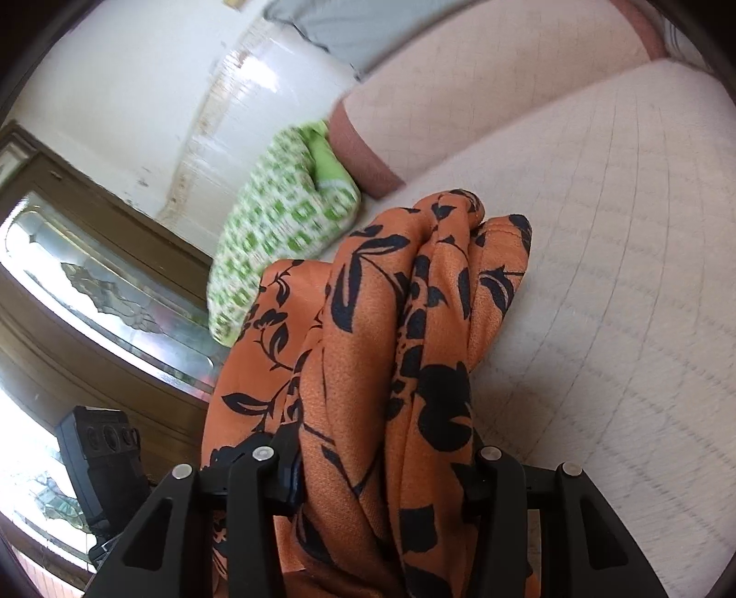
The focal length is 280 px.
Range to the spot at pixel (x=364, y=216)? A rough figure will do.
0.53m
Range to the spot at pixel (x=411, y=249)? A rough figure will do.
0.10m
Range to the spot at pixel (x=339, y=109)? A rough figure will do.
0.49m
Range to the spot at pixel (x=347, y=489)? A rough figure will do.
0.06m
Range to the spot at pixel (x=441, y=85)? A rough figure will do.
0.34m
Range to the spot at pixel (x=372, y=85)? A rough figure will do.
0.41m
